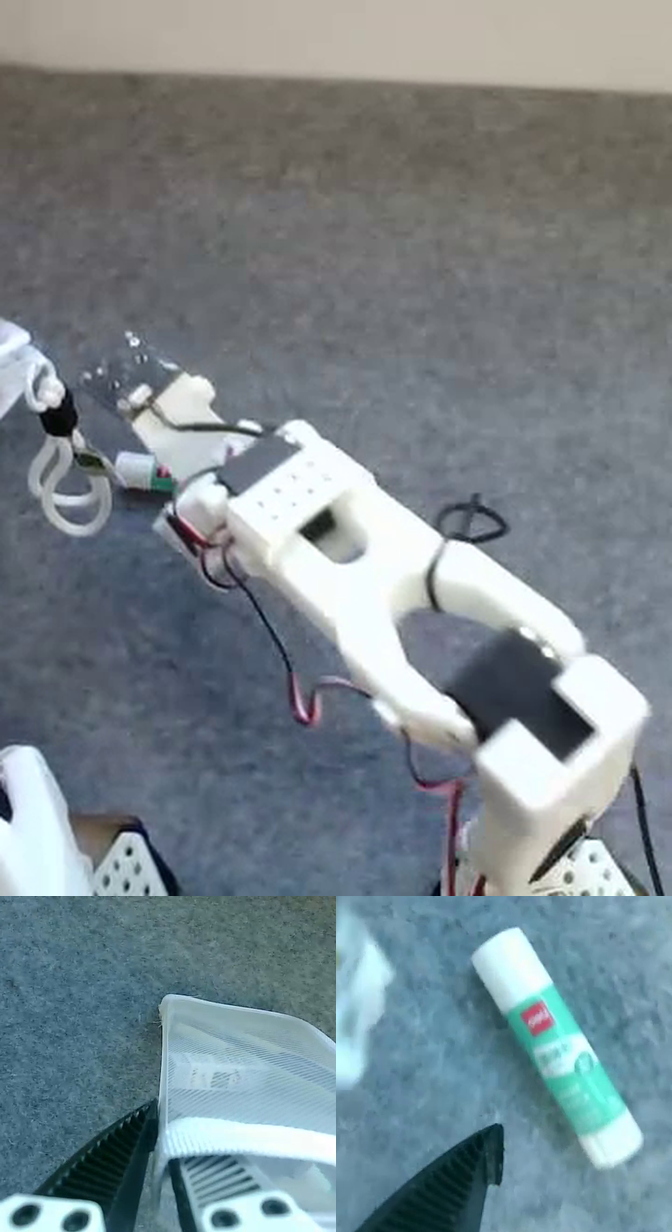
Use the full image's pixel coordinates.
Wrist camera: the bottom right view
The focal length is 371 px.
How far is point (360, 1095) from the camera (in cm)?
13.8
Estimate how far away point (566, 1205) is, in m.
0.143
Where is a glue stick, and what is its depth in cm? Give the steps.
Location: (555, 1046)
Opposite edges: (491, 938), (624, 1161)
Apparent size = sqrt((624 - 491)^2 + (1161 - 938)^2) = 260 px
Real size ≈ 8.9 cm
Distance = focal length * real size / apparent size = 371 * 8.9 / 260 = 12.7 cm
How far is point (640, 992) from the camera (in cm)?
14.2
